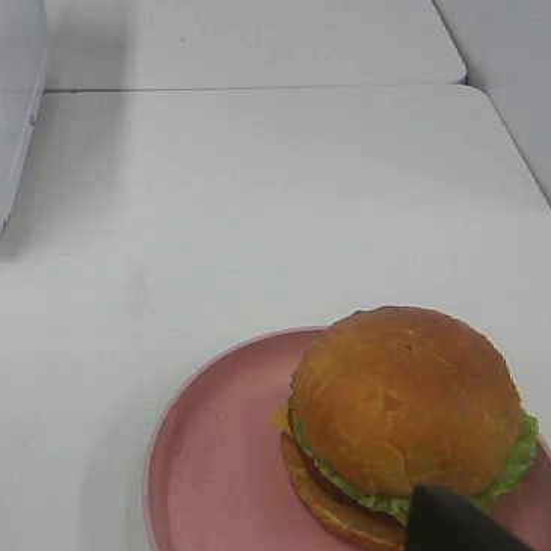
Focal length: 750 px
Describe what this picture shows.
A burger with lettuce sits on a round pink plate on a white surface, with a dark gripper tip at the bottom edge.

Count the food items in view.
One

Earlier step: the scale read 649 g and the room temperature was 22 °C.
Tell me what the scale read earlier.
649 g

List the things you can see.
Burger, pink plate, white tabletop, dark gripper tip

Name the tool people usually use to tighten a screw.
A screwdriver

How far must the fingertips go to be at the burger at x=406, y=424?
22.0 centimetres

